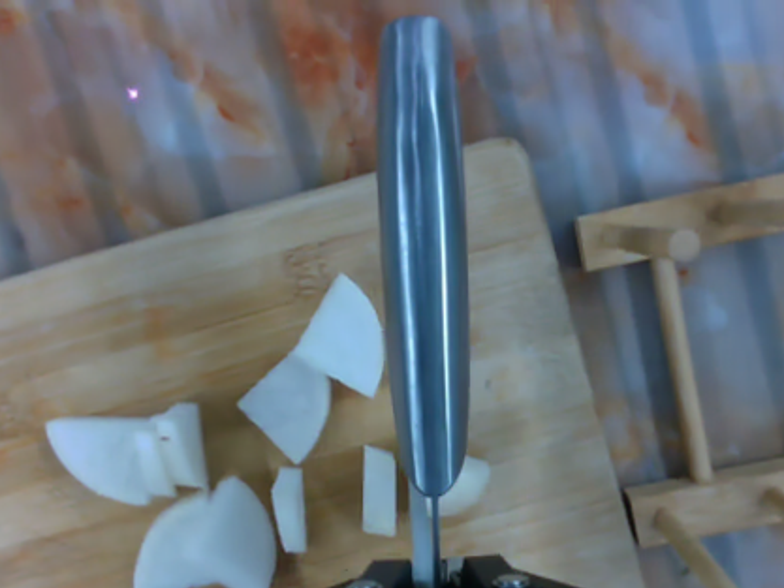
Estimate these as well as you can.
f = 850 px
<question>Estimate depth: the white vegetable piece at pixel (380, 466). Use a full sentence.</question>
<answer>The white vegetable piece at pixel (380, 466) appears at a camera distance of 32.1 cm.</answer>
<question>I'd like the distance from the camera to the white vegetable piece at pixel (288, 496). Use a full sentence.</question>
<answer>The distance from the camera to the white vegetable piece at pixel (288, 496) is 30.2 cm.</answer>
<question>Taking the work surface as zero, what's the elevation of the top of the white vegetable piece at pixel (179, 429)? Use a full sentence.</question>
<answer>The top of the white vegetable piece at pixel (179, 429) is 4.9 cm above the work surface.</answer>
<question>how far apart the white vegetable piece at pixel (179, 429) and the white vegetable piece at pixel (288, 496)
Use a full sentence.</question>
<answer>The 3D distance between the white vegetable piece at pixel (179, 429) and the white vegetable piece at pixel (288, 496) comes to 4.5 cm.</answer>
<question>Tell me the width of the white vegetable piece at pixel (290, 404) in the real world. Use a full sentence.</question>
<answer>The white vegetable piece at pixel (290, 404) is approximately 3.1 cm in width.</answer>
